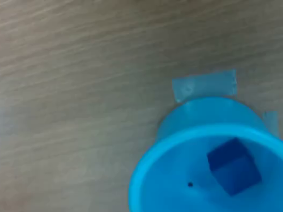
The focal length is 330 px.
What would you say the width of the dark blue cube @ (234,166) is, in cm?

3.0 cm

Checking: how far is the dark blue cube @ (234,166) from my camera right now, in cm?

21.6 cm

